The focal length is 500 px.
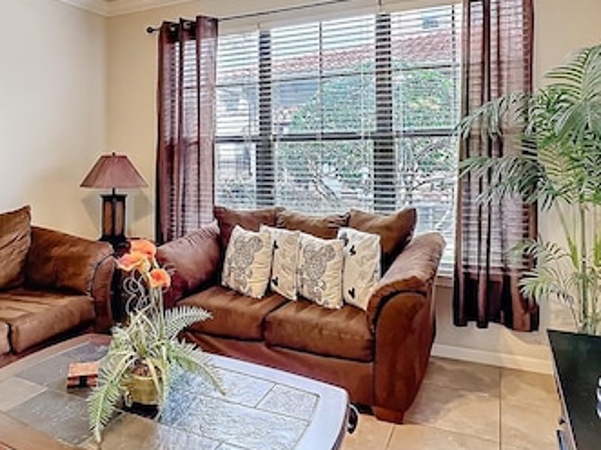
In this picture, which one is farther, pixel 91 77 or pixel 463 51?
pixel 91 77

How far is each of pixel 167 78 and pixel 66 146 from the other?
1.03 m

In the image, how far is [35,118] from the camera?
143 inches

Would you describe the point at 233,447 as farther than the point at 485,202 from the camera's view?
No

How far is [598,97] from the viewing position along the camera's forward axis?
9.49 ft

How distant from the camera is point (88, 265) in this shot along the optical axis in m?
3.11

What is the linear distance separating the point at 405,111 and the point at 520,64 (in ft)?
2.38

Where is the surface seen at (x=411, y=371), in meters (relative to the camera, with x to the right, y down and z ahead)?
(0.51, 0.67, 2.63)

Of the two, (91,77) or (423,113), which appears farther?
(91,77)

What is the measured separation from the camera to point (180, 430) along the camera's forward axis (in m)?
1.61

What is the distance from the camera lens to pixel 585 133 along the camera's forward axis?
2.62 meters

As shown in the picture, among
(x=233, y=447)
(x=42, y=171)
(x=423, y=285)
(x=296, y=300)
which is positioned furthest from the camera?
(x=42, y=171)

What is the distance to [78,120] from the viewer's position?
4045 millimetres

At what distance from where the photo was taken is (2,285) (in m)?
3.05

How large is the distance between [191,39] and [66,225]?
186 cm

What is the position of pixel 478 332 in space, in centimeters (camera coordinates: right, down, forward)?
(108, 64, 345)

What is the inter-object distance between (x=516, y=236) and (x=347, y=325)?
1202 millimetres

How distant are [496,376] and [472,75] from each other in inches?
70.5

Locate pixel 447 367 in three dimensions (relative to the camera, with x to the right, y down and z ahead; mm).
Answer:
(871, 837, 3394)

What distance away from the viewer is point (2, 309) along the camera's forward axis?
8.84 ft

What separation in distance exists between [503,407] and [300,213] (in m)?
1.57

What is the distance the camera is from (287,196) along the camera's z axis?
3.82m

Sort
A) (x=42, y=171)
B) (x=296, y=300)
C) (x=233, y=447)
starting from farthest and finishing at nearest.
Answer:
1. (x=42, y=171)
2. (x=296, y=300)
3. (x=233, y=447)
